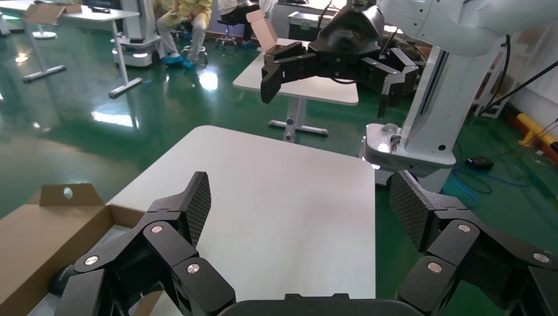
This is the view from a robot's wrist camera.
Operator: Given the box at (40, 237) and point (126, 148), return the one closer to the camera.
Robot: The box at (40, 237) is closer to the camera.
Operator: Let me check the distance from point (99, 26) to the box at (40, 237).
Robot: It's about 2.73 m.
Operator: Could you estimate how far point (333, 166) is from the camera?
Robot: I'd say 0.86 m.
